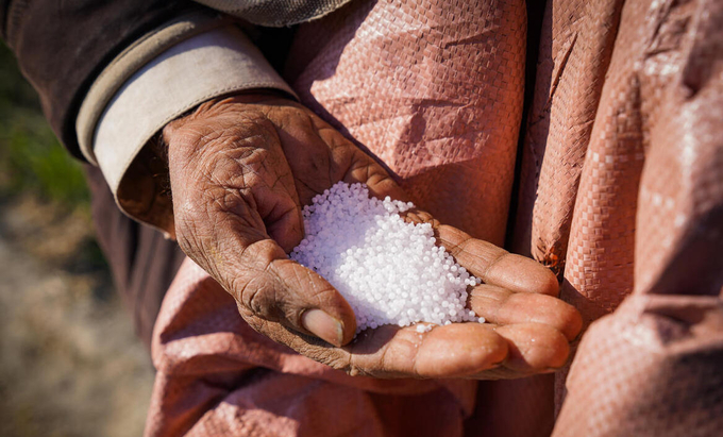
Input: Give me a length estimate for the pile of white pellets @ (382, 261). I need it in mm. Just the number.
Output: 74
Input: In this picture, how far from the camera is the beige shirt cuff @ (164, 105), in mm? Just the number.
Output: 244
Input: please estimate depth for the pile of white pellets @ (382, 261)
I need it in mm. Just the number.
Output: 216
